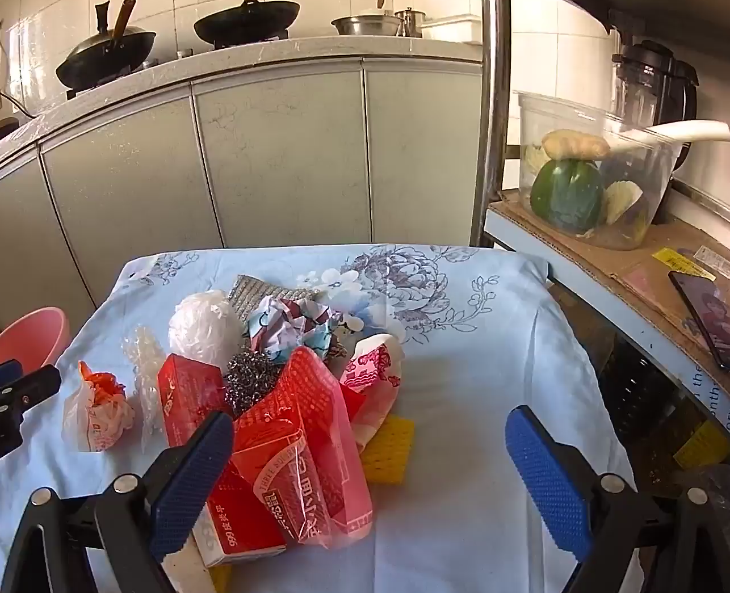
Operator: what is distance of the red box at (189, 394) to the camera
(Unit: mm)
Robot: 193 millimetres
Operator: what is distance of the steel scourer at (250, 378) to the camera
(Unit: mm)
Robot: 199 millimetres
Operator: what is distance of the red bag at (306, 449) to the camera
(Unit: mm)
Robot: 156 millimetres
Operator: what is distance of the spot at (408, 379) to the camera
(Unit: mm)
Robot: 258 millimetres
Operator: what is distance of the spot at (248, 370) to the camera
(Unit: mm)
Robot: 200 millimetres
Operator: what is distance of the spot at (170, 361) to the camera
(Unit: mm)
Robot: 204 millimetres
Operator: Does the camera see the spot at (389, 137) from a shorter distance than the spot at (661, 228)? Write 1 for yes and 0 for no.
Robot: 0
